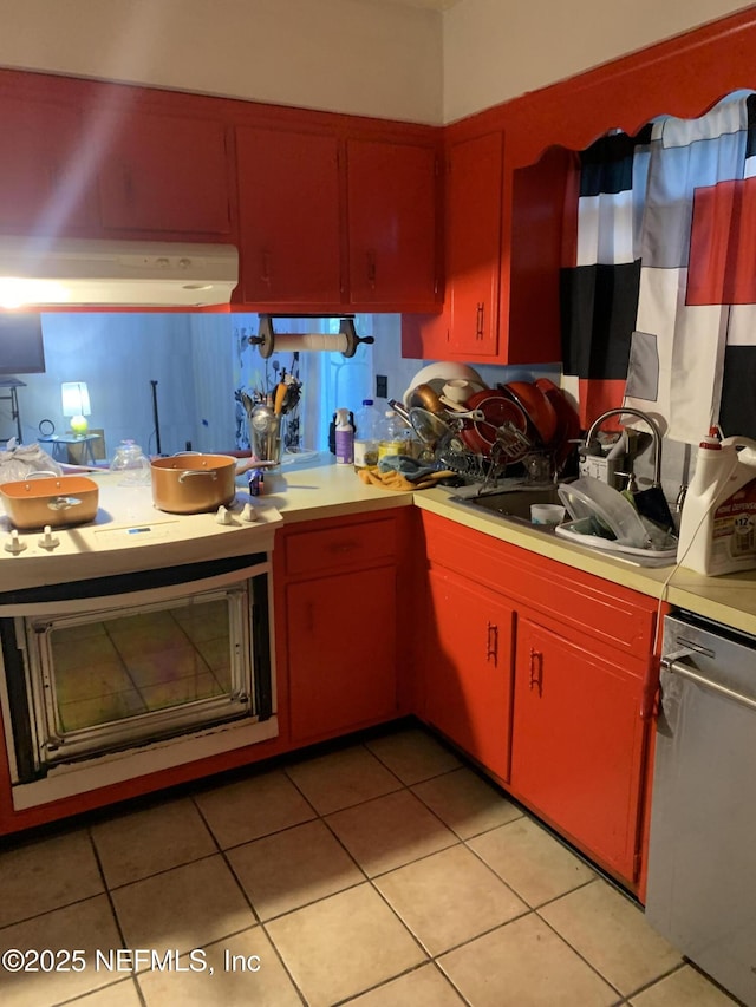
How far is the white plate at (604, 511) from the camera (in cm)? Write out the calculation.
Opposite edges: (558, 490), (648, 533)
Real size ~ 25.2 cm
Size in the image = sqrt((648 - 558)**2 + (533 - 490)**2) = 100 px
Focal length ~ 750 px
Depth = focal length * real size / size in the image = 750 * 25.2 / 100 = 189.0 cm
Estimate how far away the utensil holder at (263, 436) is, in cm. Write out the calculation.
Opposite edges: (269, 410), (269, 466)
Real size ~ 20.0 cm
Size in the image = 466 - 410 = 56 px
Depth = focal length * real size / size in the image = 750 * 20.0 / 56 = 267.9 cm
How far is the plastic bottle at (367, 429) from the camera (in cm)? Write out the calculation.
Opposite edges: (367, 398), (365, 467)
Real size ~ 29.0 cm
Size in the image = sqrt((367 - 365)**2 + (467 - 398)**2) = 69 px
Depth = focal length * real size / size in the image = 750 * 29.0 / 69 = 315.2 cm
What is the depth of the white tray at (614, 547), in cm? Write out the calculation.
Opposite edges: (554, 528), (675, 558)
Real size ~ 29.5 cm
Size in the image = sqrt((675 - 554)**2 + (558 - 528)**2) = 125 px
Depth = focal length * real size / size in the image = 750 * 29.5 / 125 = 177.0 cm
